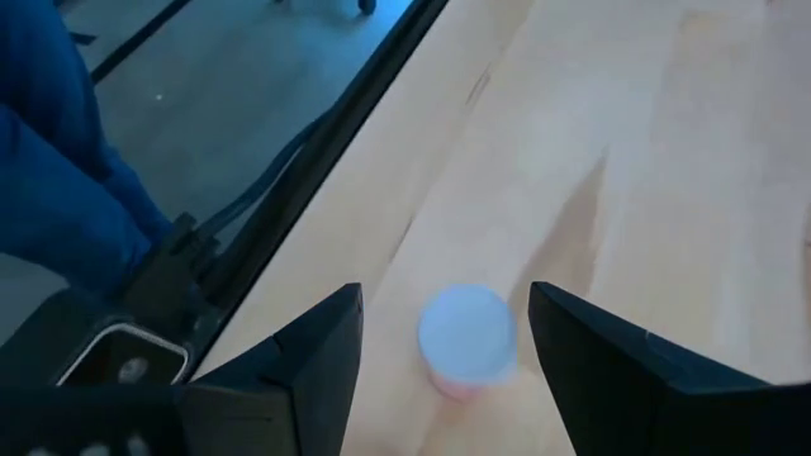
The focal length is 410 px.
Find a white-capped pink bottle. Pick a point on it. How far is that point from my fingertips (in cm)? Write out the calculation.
Where the fingertips would meet: pixel (452, 298), depth ≈ 10.9 cm
White-capped pink bottle: pixel (466, 340), depth ≈ 10.6 cm
Ahead = object depth − fingertip depth = 10.6 − 10.9 = -0.3 cm
Right of the fingertips ≈ 0.3 cm
Down from the fingertips ≈ 1.0 cm
Distance = √(ahead² + right² + down²) = √((-0.3)² + 0.3² + 1.0²) = 1.1 cm
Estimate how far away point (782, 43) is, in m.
0.235
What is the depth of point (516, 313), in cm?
16.9
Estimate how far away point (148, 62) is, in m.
1.471
